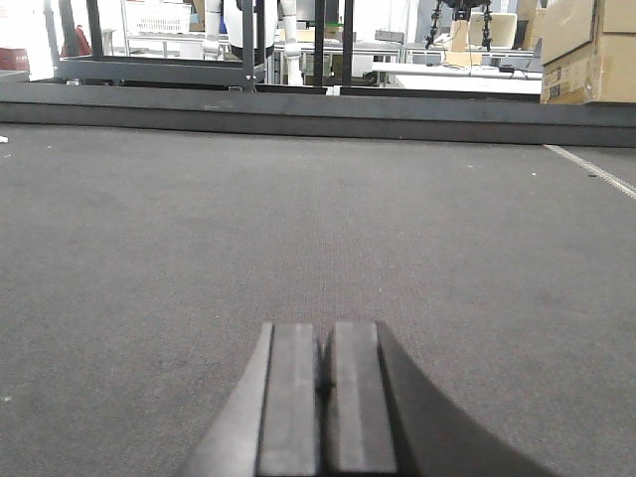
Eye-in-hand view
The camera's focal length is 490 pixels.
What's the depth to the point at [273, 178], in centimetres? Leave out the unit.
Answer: 72.4
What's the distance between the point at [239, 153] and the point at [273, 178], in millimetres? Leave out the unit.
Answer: 144
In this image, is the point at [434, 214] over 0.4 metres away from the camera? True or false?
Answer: true
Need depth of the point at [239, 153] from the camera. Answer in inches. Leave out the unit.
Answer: 33.0
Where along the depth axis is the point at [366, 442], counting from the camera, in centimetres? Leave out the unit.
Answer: 8.9
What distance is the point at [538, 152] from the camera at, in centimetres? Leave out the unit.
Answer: 89.1
